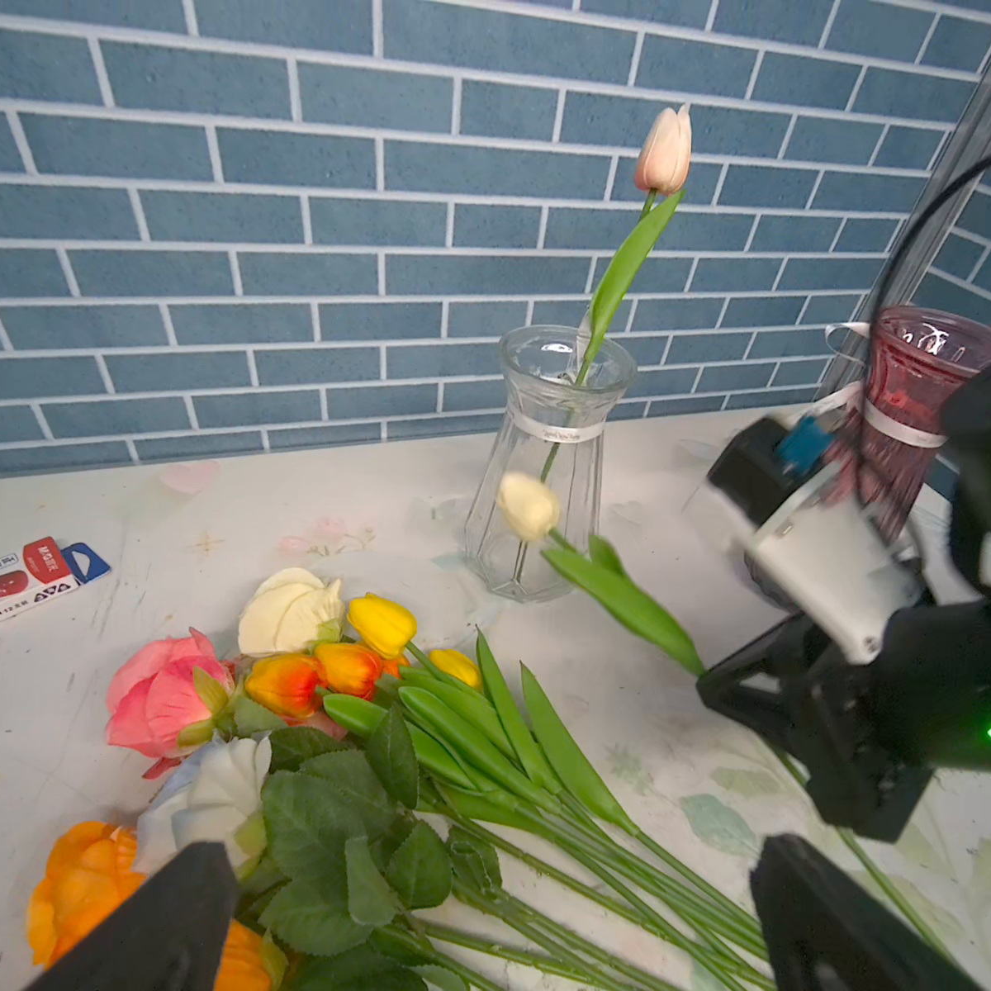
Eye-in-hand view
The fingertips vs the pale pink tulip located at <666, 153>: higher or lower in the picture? Lower
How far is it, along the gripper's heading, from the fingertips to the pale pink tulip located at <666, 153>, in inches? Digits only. 13
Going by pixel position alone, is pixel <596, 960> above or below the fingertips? Below
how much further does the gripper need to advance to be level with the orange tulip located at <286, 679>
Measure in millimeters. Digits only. 180
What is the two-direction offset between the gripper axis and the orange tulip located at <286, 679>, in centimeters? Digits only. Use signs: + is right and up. -11, -12
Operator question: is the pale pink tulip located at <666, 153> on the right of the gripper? Yes
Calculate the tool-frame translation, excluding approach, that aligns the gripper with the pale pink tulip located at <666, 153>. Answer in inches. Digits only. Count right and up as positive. 4, 5
